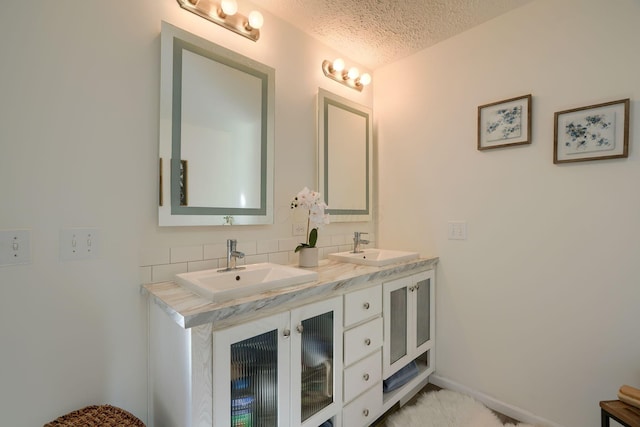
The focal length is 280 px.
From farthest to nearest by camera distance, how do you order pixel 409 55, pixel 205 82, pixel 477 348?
pixel 409 55
pixel 477 348
pixel 205 82

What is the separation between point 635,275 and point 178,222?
7.18 feet

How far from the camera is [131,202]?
1.19 meters

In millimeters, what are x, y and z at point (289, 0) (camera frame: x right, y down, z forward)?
(-174, -1212, 1578)

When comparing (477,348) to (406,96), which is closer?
(477,348)

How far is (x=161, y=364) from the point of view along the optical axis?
3.63 feet

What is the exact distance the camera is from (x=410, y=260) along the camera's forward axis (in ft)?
6.13

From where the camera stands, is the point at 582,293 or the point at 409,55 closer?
the point at 582,293

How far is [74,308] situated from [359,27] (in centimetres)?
213

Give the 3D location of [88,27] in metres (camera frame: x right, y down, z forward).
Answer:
(-0.92, -0.74, 1.10)

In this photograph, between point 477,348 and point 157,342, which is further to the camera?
point 477,348

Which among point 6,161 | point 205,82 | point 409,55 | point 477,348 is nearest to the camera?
point 6,161

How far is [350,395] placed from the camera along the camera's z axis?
1.37m

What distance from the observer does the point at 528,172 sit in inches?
64.0

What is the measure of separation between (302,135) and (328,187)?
405 mm

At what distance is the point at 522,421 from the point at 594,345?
0.61m

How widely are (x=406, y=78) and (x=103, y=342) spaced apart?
2461mm

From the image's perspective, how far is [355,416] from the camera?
1403 millimetres

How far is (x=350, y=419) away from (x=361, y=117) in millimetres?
2002

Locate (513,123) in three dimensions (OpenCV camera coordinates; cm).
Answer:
(117, -54, 167)

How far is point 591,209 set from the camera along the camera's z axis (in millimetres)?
1436

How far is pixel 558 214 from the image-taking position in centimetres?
153

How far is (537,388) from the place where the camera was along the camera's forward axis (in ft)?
5.21
